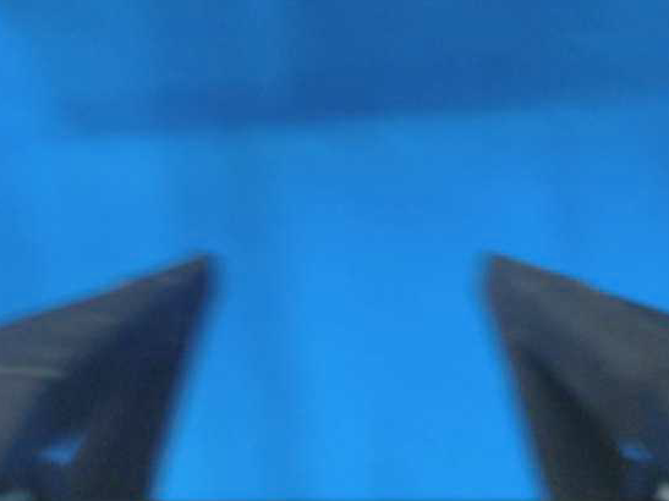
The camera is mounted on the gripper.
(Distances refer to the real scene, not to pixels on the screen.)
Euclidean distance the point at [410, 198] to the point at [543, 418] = 5.4 inches.
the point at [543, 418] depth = 5.1 inches.
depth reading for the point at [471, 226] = 10.2 inches.
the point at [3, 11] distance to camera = 9.8 inches.
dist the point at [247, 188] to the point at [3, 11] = 3.7 inches.
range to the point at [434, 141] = 10.0 inches.
